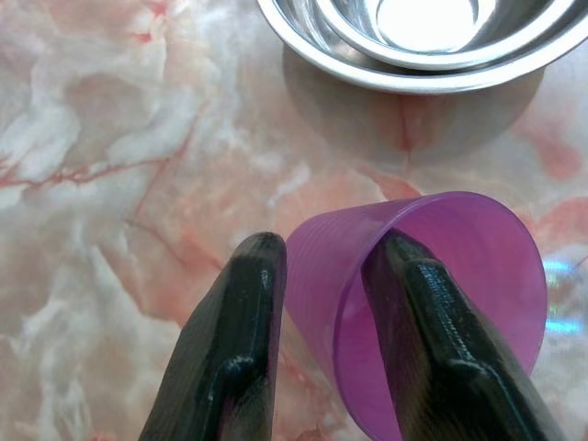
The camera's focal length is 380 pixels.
- What's the range from the camera to pixel (29, 24)? Tell me briefly.
- Roughly 27.1 cm.
- Which is more close to camera, pixel (345, 152) or pixel (122, 103)? Tell me briefly.
- Looks like pixel (345, 152).
- Would you say pixel (346, 94) or pixel (2, 146) is farther from the camera? Tell me briefly.
- The more distant is pixel (2, 146).
- Quick one: depth of pixel (40, 49)? Tell me briefly.
- Close to 26.3 cm.
